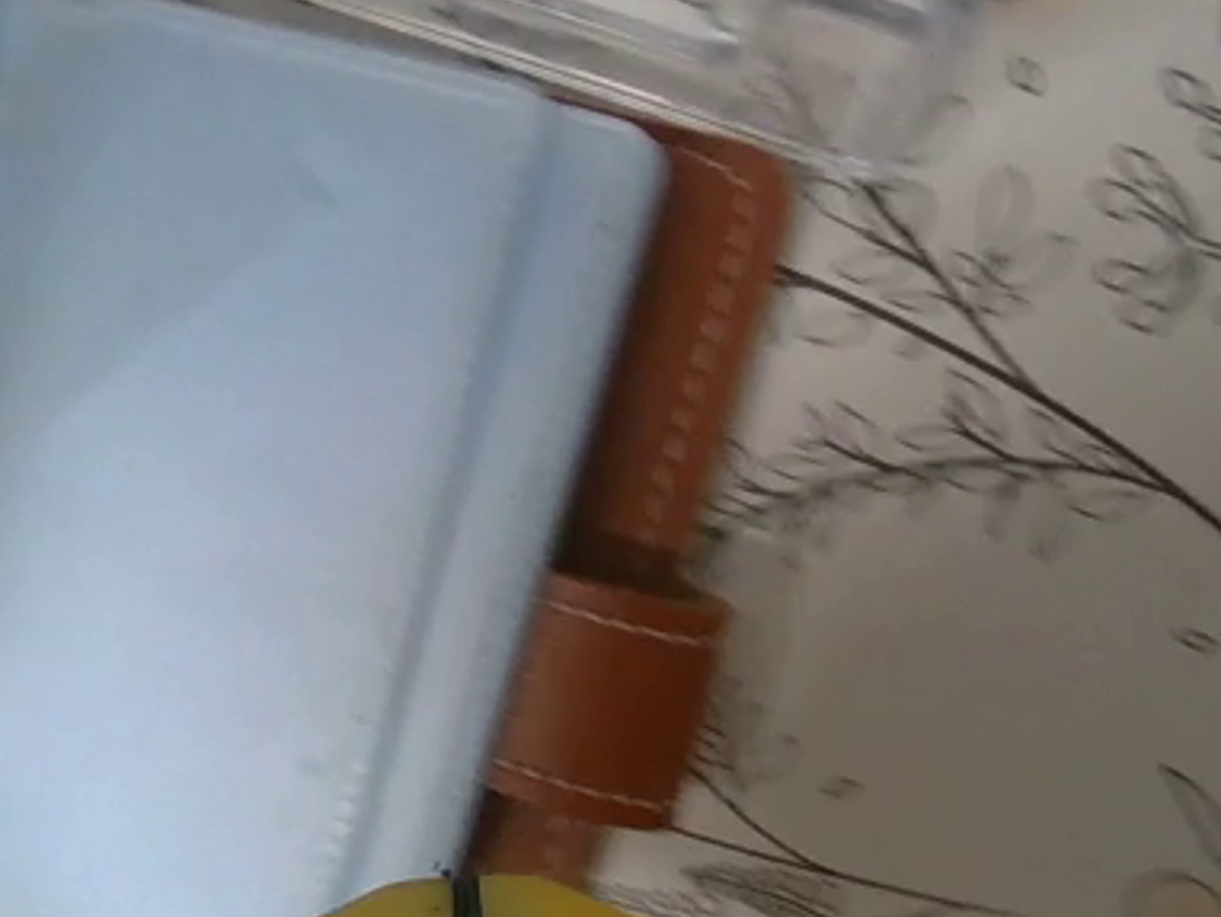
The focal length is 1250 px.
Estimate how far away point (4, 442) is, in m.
0.125
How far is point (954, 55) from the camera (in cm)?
11.2
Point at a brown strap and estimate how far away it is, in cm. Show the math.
Position in the image: (612, 694)
Edges: (575, 820), (636, 588)
Span in the image = √((636 - 575)² + (820 - 588)²) = 240 px
Real span ≈ 2.2 cm
Depth = focal length × real span / span in the image = 1250 × 2.2 / 240 = 11.5 cm
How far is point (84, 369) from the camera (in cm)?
12.2
